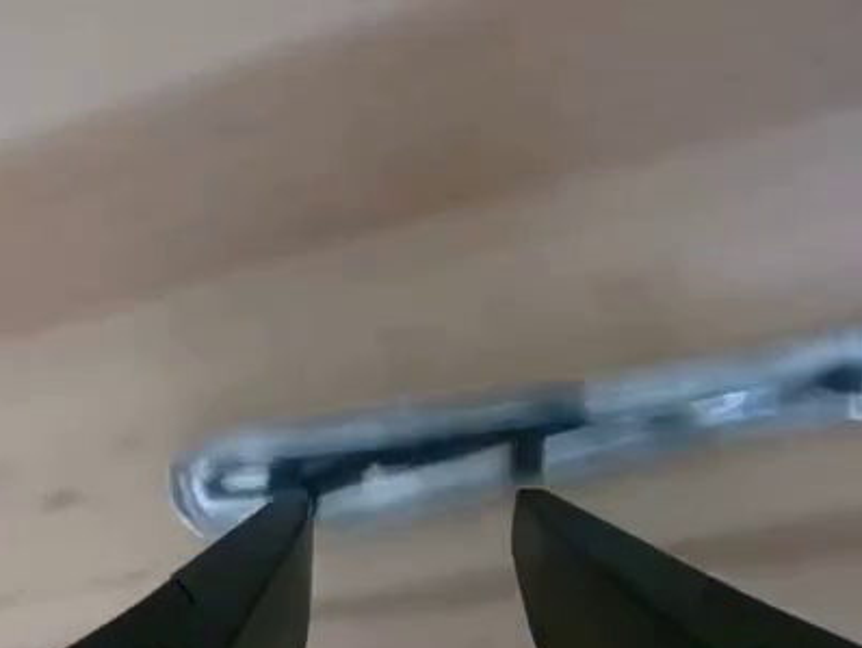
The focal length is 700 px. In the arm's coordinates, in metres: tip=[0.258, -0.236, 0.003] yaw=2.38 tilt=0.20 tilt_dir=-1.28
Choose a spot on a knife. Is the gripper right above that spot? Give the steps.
Knife: pixel (559, 434)
Spot straight below the gripper: (418, 500)
Gap right in the image ≈ 0.022 m
Gap up in the image ≈ 0.012 m
Image right, in the arm's axes = (cos(yaw), sin(yaw)) = (cos(2.38), sin(2.38)) = (-0.724, 0.690)
Image up, in the arm's axes = (-sin(yaw), cos(yaw)) = (-0.690, -0.724)
Move = gap right × image right + gap up × image up = 0.022 × (-0.724, 0.690) + 0.012 × (-0.690, -0.724) = (-0.024, 0.006) m
Target = tip + move = (0.258, -0.236) + (-0.024, 0.006) = (0.234, -0.230) m
Distance to move = √((-0.024)² + 0.006²) = 0.025 m
Lined up (within 0.02 m)? 0.025 ≥ 0.02, so no
